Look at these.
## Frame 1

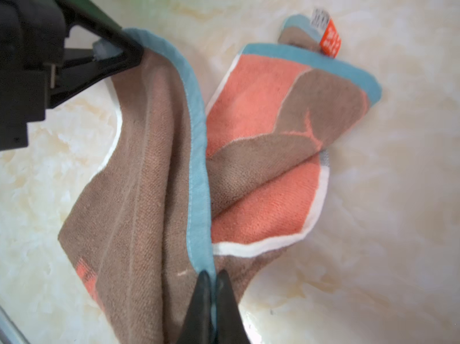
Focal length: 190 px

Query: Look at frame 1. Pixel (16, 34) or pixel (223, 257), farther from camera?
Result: Farther: pixel (223, 257)
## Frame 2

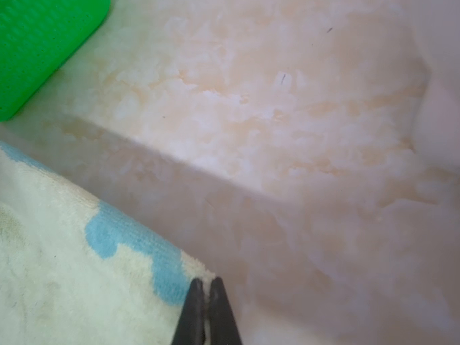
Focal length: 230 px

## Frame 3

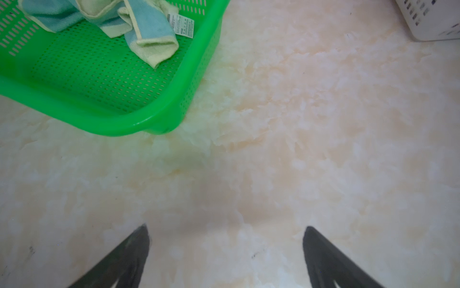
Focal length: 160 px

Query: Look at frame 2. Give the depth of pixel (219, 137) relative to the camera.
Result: Pixel (219, 137) sits about 17.2 cm away.
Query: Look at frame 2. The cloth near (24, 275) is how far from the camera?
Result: Its depth is about 16.9 cm.
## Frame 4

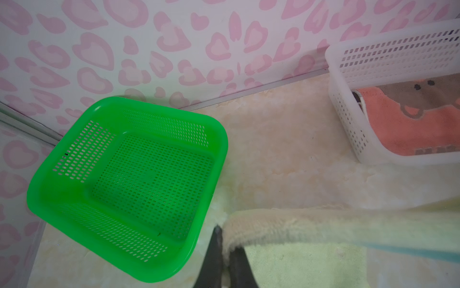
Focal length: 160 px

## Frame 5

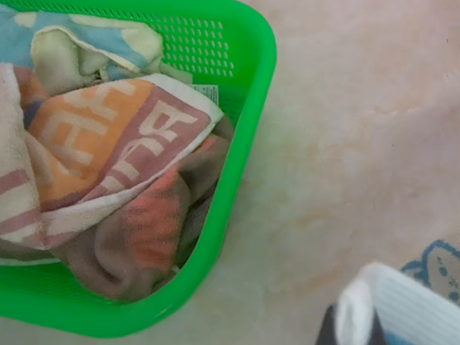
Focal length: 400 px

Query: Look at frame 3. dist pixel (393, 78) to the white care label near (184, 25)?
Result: approx 32.2 cm
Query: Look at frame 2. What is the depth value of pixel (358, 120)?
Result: Maybe 15.5 cm.
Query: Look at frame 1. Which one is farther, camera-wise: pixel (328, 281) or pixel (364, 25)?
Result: Pixel (364, 25) lies farther out.
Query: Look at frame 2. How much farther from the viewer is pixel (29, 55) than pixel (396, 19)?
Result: Looks like 2.9 cm.
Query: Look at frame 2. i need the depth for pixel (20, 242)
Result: Looks like 16.8 cm.
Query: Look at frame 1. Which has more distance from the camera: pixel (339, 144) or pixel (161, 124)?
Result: It would be pixel (339, 144).
